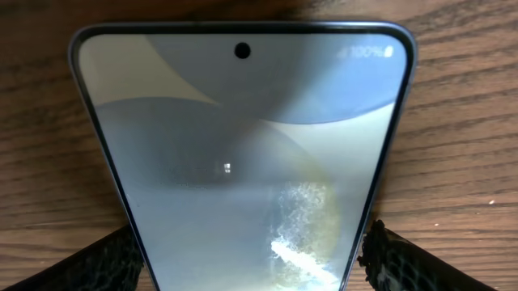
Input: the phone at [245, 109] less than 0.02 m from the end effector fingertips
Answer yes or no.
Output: No
